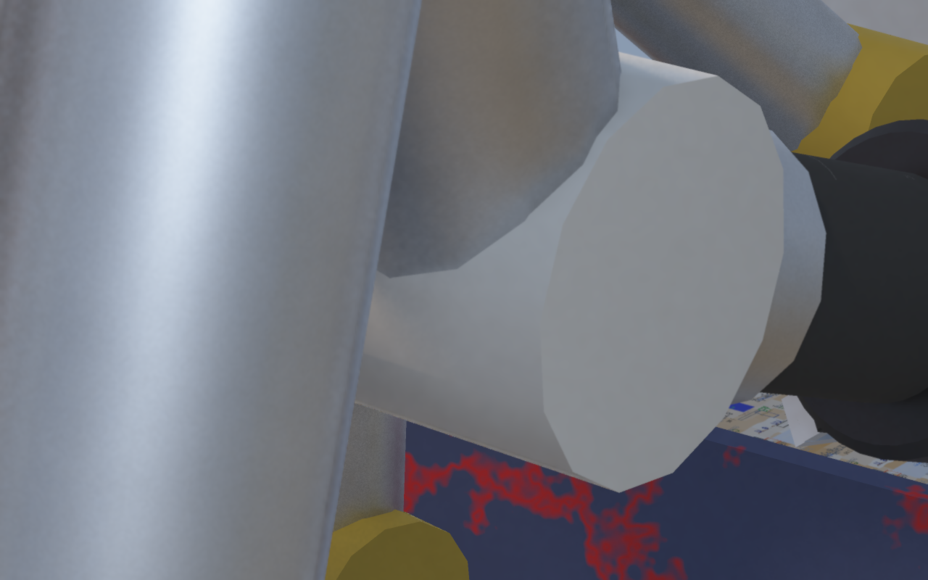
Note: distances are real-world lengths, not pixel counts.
Estimate the distance that separates the spot at (425, 563) and the spot at (454, 530). No need to be exact. Don't use digits.
=> Sixteen inches.
From the camera's point of view, is the spot at (686, 505) or the spot at (425, 563) farther away?
=> The spot at (686, 505).
Depth reading at the spot at (58, 338)? No need to be exact. Don't use digits.
=> Eighteen inches.
Quick one: the spot at (170, 306) nearer the lens than the spot at (618, 115)? Return a boolean.
=> True
closer one? the spot at (454, 530) / the spot at (727, 71)
=> The spot at (727, 71).
What is the distance between the spot at (618, 115) and the spot at (170, 306), measured point to point? No need to be exact. Don't use digits.
=> Six inches.
